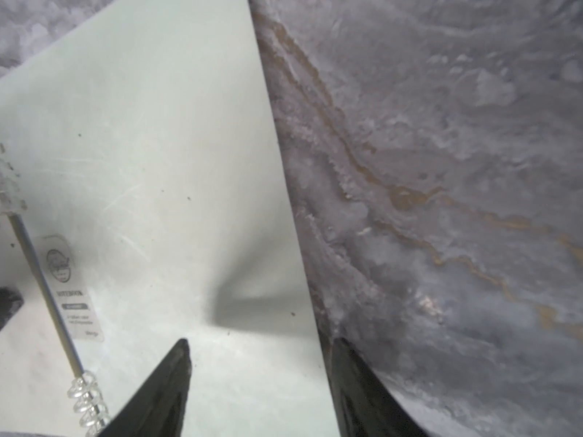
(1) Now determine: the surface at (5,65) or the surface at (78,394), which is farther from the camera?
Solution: the surface at (78,394)
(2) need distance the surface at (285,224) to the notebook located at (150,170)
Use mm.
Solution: 61mm
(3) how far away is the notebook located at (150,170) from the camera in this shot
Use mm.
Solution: 98mm
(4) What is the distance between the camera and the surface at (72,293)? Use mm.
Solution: 126mm
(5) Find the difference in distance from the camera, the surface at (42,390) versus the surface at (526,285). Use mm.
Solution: 72mm
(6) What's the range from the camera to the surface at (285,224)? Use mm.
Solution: 94mm
